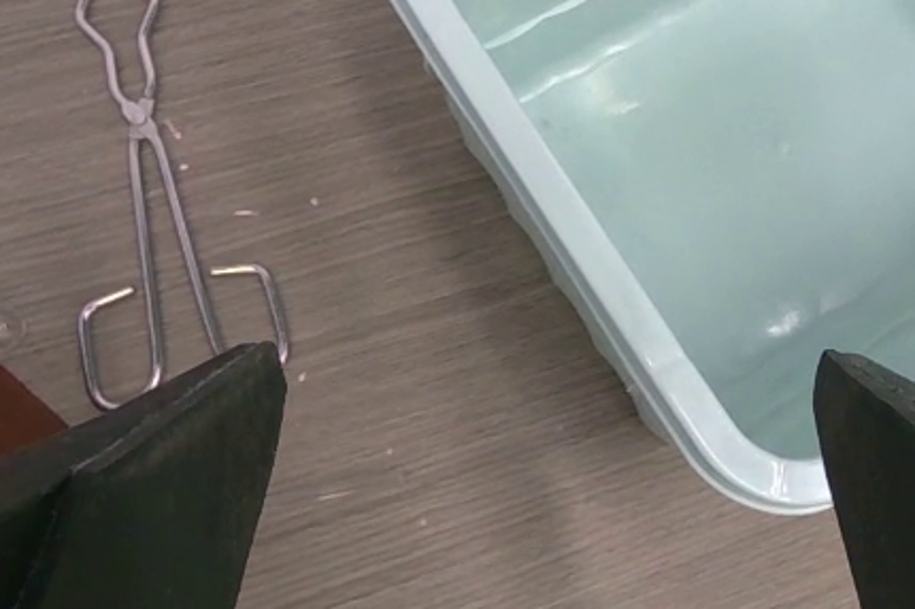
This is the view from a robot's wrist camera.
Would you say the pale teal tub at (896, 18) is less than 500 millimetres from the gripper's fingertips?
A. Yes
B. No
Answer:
A
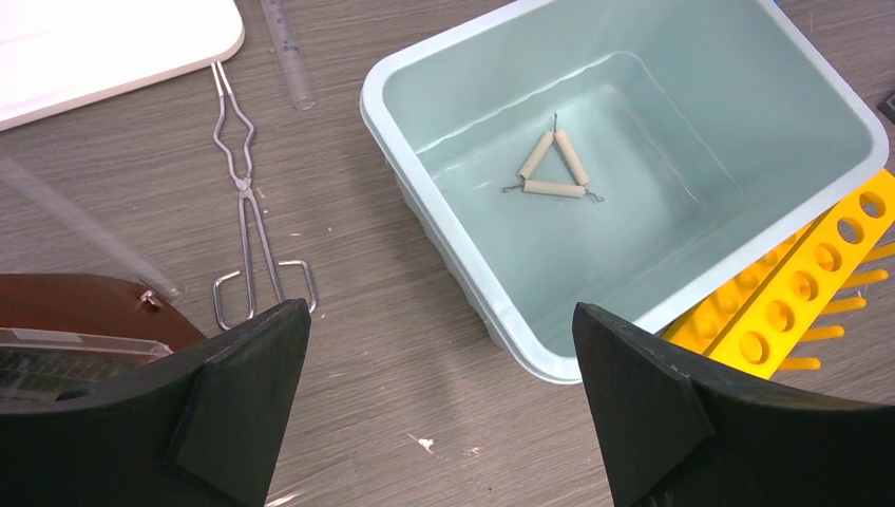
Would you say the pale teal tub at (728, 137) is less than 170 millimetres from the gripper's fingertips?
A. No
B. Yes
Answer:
A
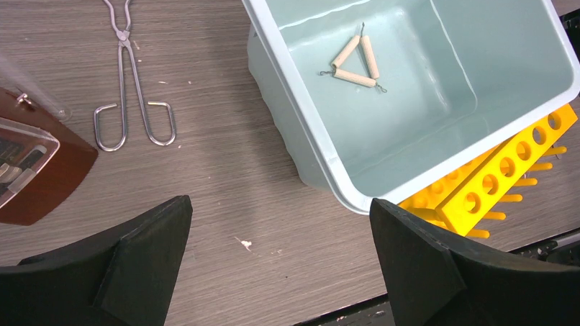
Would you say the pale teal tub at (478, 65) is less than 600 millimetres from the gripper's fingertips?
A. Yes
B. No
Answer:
A
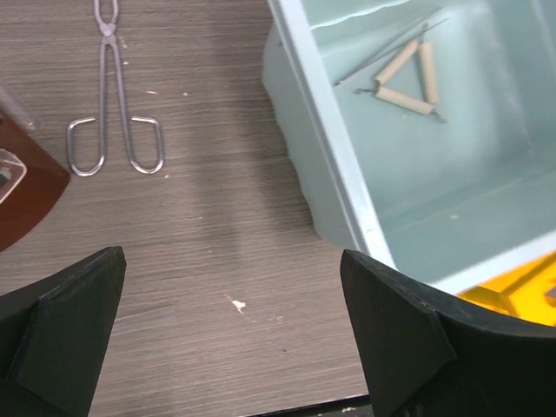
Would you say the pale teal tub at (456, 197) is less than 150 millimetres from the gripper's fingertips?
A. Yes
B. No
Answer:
B
